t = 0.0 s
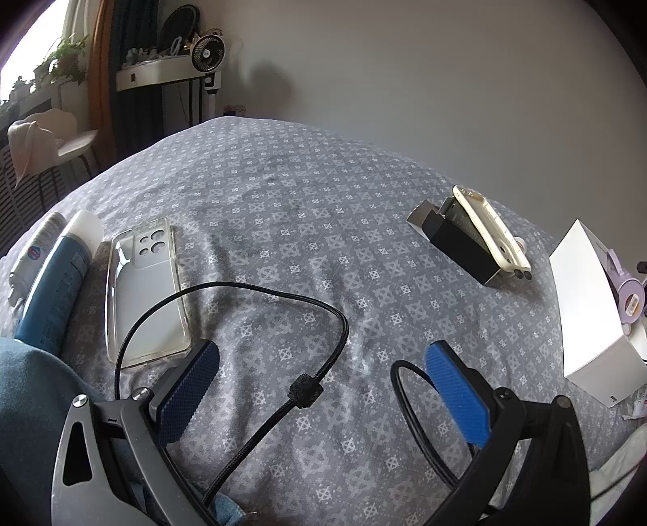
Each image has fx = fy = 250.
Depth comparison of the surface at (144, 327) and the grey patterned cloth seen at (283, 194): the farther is the grey patterned cloth seen at (283, 194).
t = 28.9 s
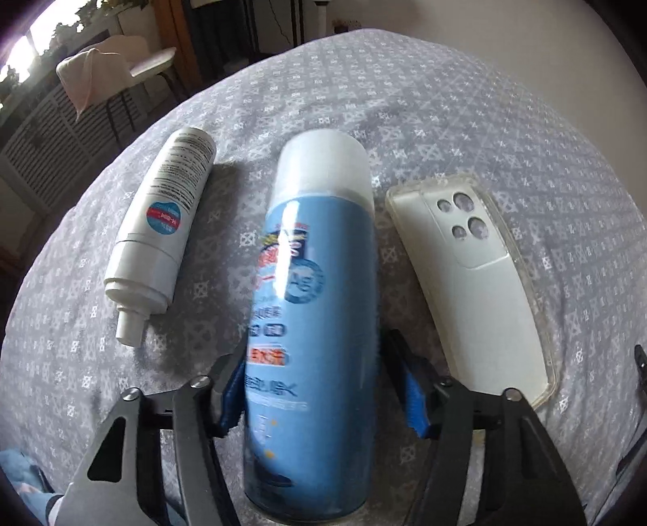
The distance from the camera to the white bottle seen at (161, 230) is 0.11 meters.
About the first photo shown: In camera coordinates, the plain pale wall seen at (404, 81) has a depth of 0.81 meters.
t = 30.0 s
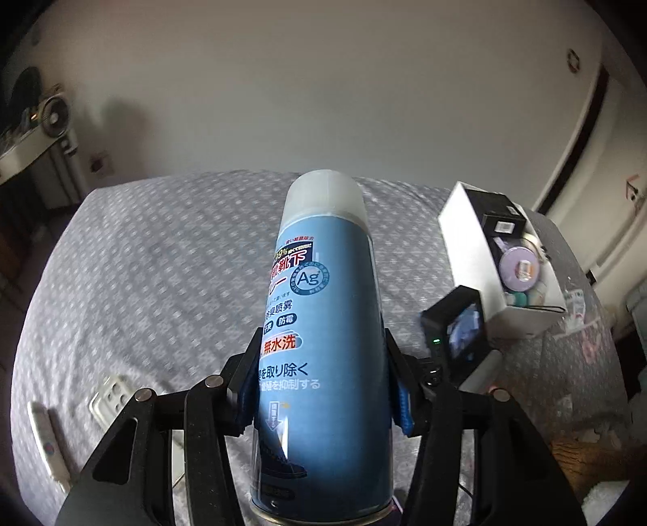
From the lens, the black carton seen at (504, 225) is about 0.35 meters away.
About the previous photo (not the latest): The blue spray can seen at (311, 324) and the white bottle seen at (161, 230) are 0.10 meters apart.
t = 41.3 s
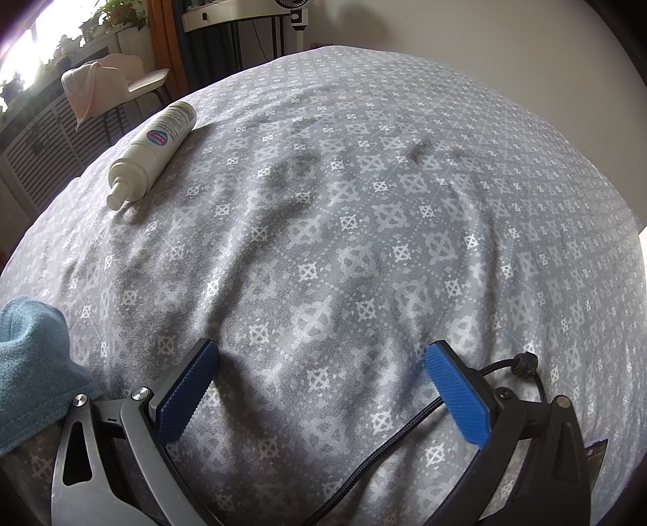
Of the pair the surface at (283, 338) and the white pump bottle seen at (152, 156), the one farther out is the white pump bottle seen at (152, 156).
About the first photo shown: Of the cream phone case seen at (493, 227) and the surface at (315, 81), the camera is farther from the surface at (315, 81).
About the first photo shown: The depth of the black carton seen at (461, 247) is 0.26 meters.
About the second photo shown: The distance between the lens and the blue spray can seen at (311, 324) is 0.08 meters.
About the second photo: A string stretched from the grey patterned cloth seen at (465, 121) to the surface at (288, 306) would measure 0.26 meters.
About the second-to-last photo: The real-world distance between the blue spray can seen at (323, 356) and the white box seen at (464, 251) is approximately 0.43 meters.
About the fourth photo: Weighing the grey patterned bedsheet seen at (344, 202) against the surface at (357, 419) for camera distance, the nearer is the surface at (357, 419).
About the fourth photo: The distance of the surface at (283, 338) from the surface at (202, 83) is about 2.11 meters.
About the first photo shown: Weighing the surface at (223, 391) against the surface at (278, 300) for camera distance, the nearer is the surface at (223, 391).
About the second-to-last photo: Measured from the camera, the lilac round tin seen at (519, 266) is 0.31 meters away.
